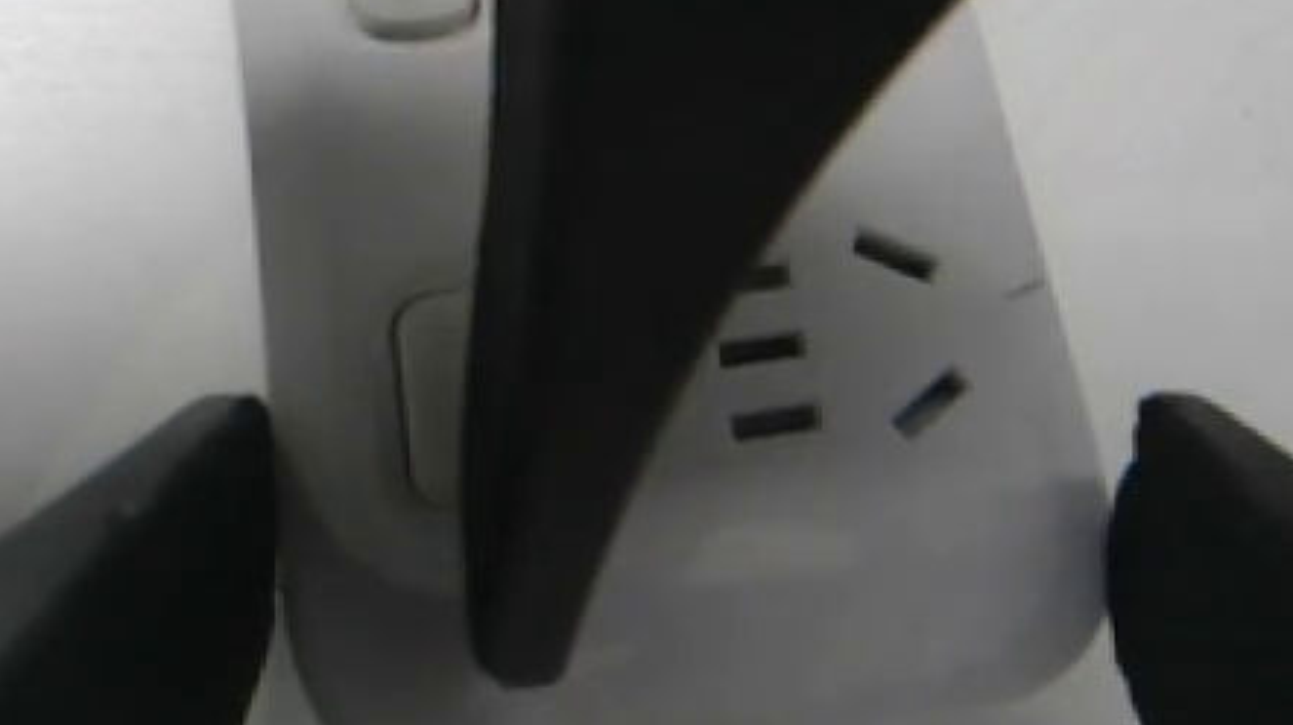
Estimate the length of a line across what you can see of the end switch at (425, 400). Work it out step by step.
True size ≈ 1.6 cm
Edges: (421, 497), (431, 295)
Size in the image = √((431 - 421)² + (497 - 295)²) = 202 px
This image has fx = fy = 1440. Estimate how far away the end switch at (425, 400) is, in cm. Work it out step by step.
Depth = focal length × true size / size in the image = 1440 × 1.6 / 202 = 11.4 cm
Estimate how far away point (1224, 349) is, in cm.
16.7
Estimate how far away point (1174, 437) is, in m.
0.106
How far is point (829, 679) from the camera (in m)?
0.112
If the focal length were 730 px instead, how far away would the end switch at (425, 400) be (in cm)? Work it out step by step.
Depth = focal length × true size / size in the image = 730 × 1.6 / 202 = 5.8 cm
